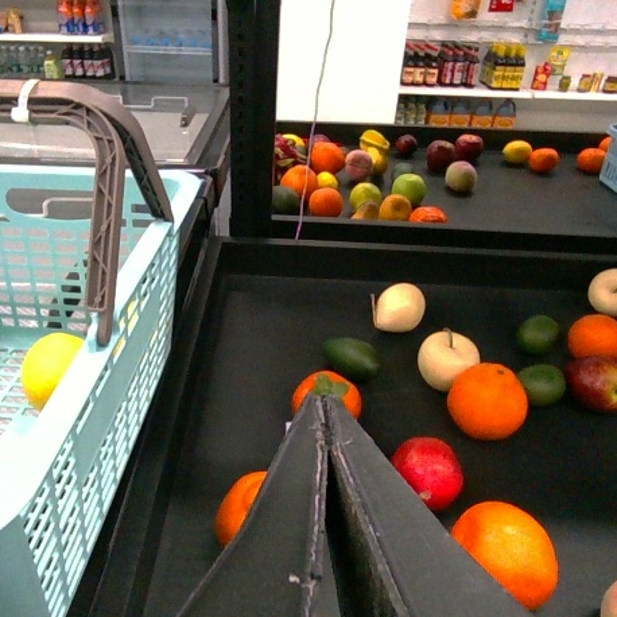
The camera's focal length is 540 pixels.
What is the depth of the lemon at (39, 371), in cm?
47.3
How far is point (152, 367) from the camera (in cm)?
47.8
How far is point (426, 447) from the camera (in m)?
0.593
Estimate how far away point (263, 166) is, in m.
0.962
